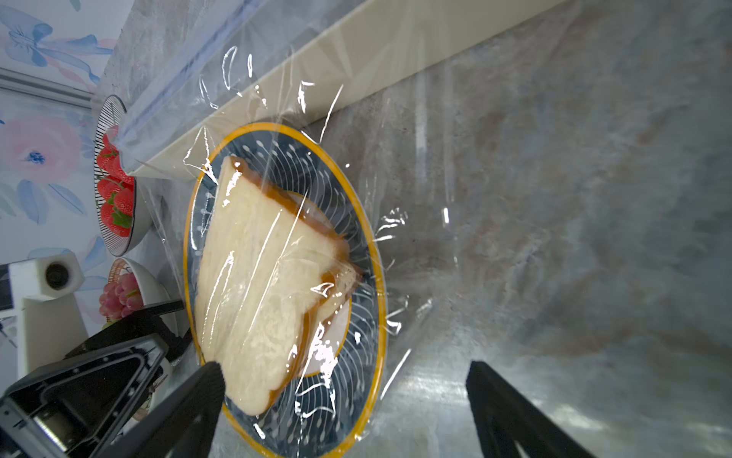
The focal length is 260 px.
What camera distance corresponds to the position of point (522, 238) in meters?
0.117

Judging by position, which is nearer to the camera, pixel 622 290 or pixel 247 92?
pixel 622 290

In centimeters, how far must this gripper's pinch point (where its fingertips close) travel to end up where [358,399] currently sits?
6.1

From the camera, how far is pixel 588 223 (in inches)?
4.08

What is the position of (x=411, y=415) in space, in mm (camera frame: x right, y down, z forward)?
(35, 101, 148)

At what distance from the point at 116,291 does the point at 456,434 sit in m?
0.416

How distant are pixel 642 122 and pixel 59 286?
369mm

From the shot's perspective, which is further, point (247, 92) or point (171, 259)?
point (171, 259)

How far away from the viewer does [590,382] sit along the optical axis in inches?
4.14

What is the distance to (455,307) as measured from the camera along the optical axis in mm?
133

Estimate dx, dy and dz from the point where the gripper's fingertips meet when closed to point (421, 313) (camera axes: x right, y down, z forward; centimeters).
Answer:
(3.9, -0.6, 4.9)

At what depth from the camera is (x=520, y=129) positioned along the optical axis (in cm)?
11.5

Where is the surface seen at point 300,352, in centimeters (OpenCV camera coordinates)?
(-2.9, 6.8, 15.1)

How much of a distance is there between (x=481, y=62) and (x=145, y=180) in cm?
36.6

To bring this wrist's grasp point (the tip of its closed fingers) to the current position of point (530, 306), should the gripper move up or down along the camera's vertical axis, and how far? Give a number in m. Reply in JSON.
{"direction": "up", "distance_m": 0.018}

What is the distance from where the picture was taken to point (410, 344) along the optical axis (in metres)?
0.148

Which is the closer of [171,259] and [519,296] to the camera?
[519,296]

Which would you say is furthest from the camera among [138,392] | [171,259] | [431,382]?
[171,259]

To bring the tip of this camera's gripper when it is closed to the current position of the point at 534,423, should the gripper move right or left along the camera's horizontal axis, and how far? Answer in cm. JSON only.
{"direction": "right", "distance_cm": 4.9}

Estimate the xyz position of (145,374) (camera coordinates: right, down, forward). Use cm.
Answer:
(-14.5, 9.6, 18.0)

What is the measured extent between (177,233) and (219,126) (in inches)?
8.33

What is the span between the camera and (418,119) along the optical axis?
0.142 m

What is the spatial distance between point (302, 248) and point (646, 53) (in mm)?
160

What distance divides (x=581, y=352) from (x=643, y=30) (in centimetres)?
11.6

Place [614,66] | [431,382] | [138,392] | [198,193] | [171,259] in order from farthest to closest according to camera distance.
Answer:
[171,259] > [198,193] > [138,392] > [431,382] > [614,66]

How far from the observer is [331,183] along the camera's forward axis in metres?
0.145

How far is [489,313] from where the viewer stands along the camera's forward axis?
0.125 m
